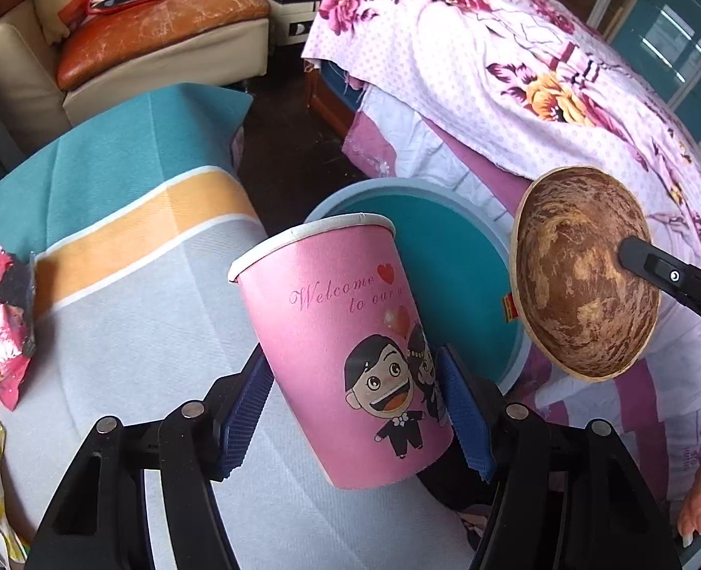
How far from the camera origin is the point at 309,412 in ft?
0.293

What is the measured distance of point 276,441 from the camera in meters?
0.146

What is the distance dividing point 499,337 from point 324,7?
1.989 feet

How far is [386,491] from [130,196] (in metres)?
0.260

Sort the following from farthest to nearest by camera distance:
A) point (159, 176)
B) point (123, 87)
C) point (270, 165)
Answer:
1. point (270, 165)
2. point (123, 87)
3. point (159, 176)

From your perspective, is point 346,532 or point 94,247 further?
point 94,247

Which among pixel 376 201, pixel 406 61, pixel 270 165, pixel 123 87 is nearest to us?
pixel 376 201

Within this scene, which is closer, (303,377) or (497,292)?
(303,377)

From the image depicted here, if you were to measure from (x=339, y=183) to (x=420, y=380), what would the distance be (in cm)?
82.6

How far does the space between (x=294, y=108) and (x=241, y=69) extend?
0.886 ft

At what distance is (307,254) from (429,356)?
5.5cm

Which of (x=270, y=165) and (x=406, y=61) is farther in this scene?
(x=270, y=165)

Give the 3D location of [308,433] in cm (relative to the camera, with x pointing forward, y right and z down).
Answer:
(9.3, -1.4, 4.9)

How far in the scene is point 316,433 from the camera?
90mm

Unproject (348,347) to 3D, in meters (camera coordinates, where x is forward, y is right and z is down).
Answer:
(0.086, -0.001, 0.017)

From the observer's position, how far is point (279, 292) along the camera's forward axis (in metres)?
0.088

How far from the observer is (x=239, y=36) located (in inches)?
24.87

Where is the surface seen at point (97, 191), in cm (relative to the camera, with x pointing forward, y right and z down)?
(18.0, -20.4, -7.2)

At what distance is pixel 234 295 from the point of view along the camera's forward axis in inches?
6.75

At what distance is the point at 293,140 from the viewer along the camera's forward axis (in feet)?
3.011

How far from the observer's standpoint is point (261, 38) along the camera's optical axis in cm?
68.3

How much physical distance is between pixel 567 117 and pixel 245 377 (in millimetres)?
360

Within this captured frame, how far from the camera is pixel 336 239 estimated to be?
0.294 feet
